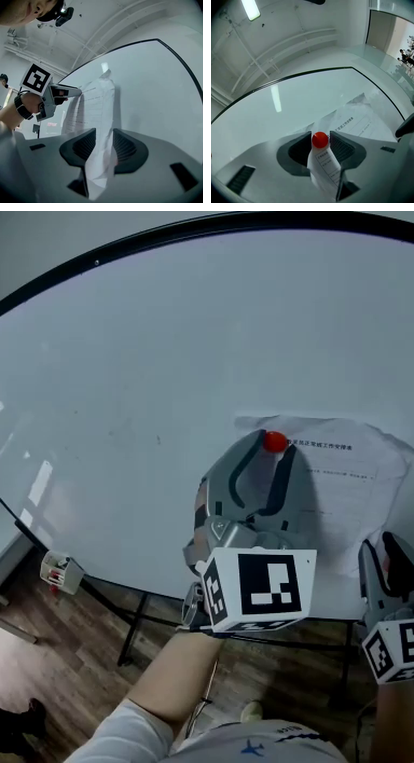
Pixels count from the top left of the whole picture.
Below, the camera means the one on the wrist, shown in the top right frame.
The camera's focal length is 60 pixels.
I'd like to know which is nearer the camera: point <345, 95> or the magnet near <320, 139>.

The magnet near <320, 139>

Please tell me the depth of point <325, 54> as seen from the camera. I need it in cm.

Around 124.6 cm

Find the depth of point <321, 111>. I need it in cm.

Around 13.2 cm

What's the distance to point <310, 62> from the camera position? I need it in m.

Around 1.209 m

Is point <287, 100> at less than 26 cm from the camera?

Yes

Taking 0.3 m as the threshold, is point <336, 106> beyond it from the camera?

No

